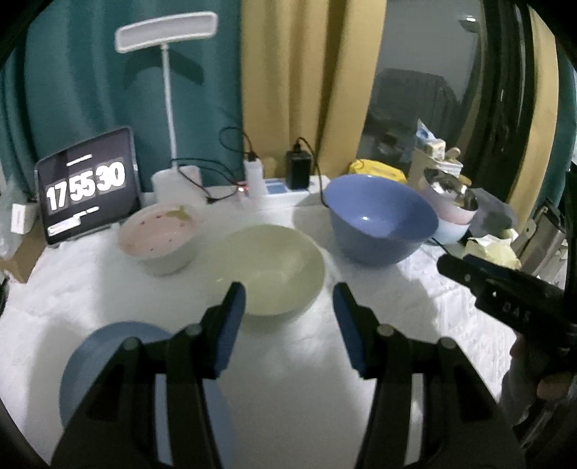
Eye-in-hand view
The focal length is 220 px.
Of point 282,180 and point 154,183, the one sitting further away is point 282,180.
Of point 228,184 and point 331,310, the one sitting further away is point 228,184.
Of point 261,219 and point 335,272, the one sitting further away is point 261,219.
